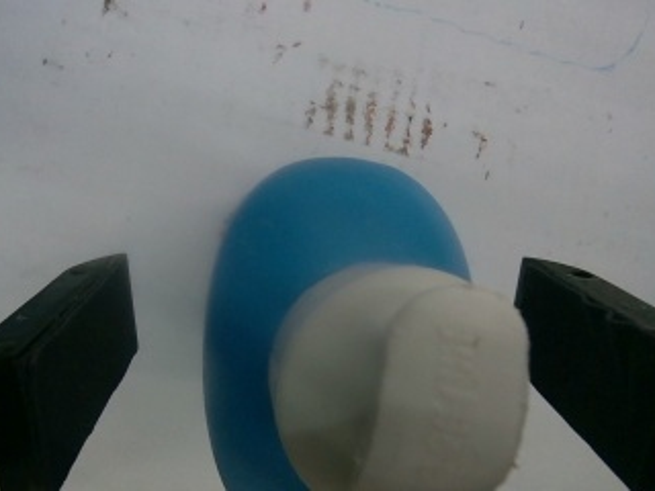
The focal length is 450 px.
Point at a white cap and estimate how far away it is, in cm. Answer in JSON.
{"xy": [404, 377], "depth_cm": 4.5}
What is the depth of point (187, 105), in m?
0.23
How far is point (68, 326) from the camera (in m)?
0.07
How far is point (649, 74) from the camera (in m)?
0.27
